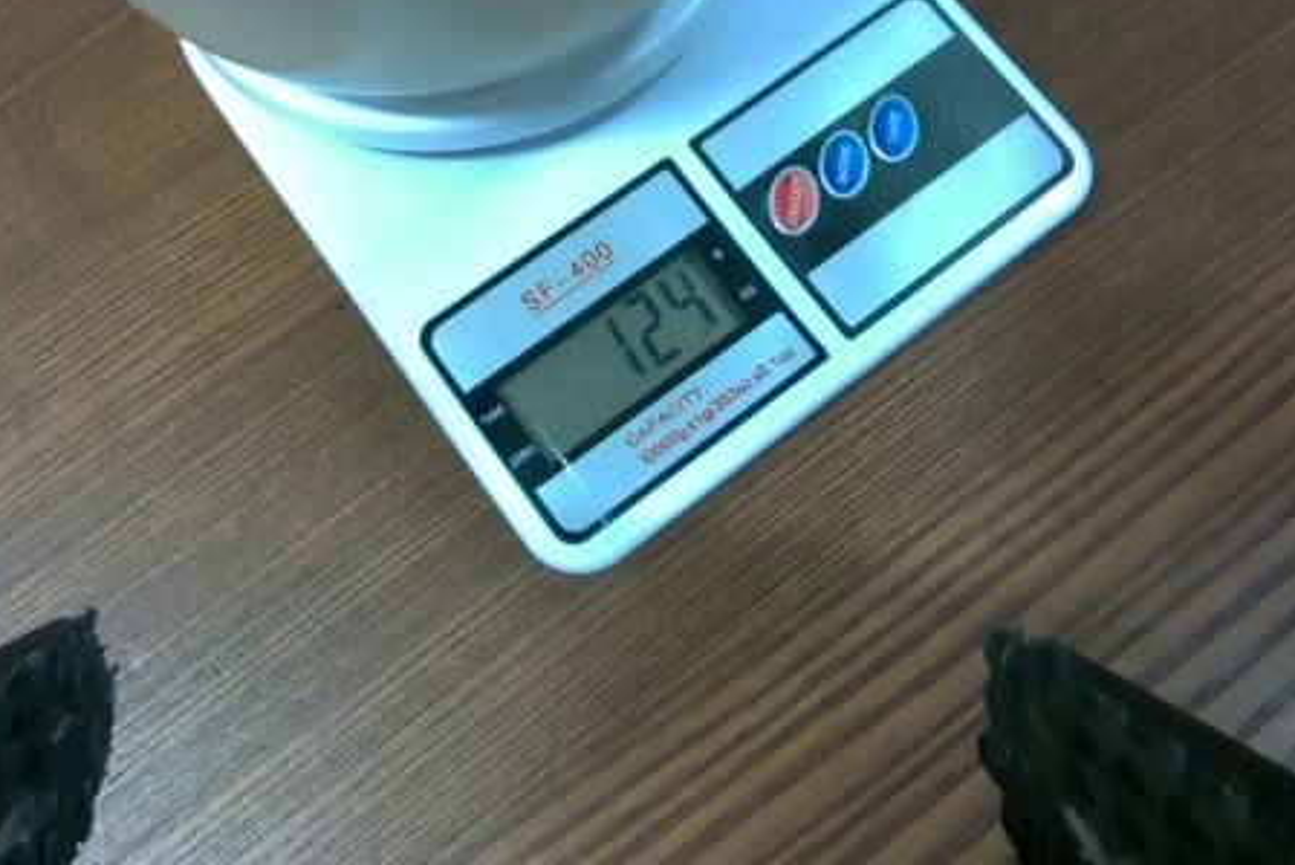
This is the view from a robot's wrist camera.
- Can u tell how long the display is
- approximately 5.0 cm
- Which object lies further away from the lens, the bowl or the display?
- the display
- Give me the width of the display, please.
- approximately 2.1 cm
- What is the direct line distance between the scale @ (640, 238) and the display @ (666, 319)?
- approximately 1.9 cm
